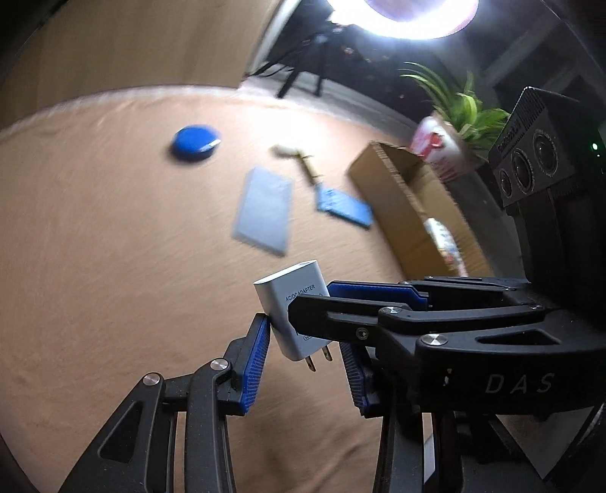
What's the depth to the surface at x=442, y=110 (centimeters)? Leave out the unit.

36.5

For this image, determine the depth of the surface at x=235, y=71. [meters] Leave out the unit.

0.284

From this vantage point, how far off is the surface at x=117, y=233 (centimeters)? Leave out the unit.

14.0

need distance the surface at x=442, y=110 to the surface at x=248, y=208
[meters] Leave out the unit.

0.472

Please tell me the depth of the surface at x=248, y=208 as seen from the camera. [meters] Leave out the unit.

0.209

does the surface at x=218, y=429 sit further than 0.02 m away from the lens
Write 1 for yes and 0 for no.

1

